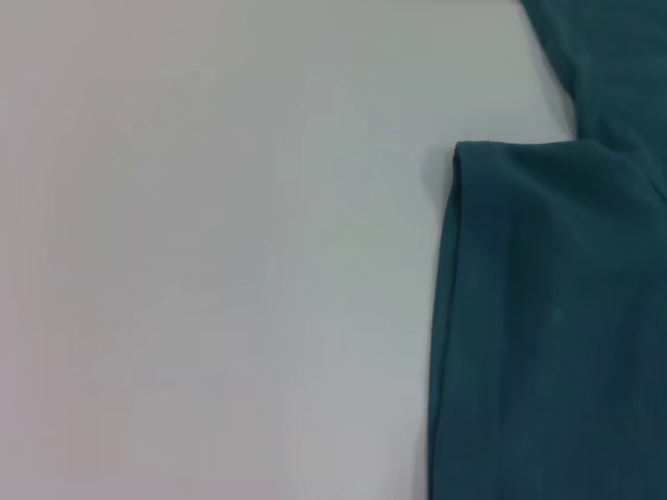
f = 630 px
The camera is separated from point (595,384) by 224 mm.
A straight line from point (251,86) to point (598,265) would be 168 mm long.
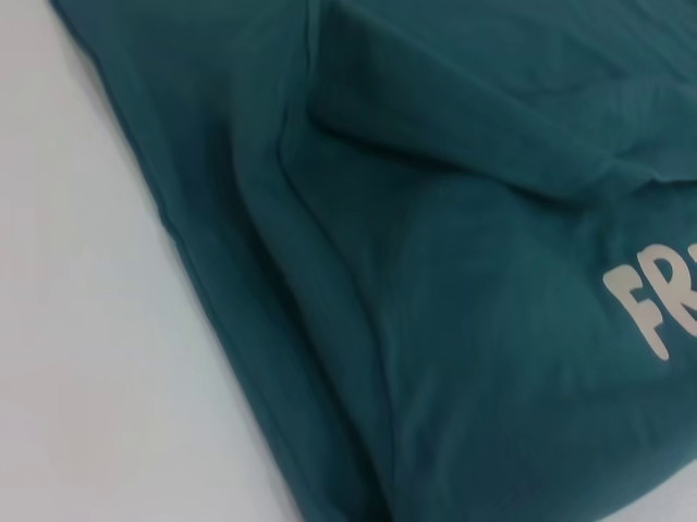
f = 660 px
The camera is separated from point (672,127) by 426 mm.
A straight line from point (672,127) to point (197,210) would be 325 mm long.
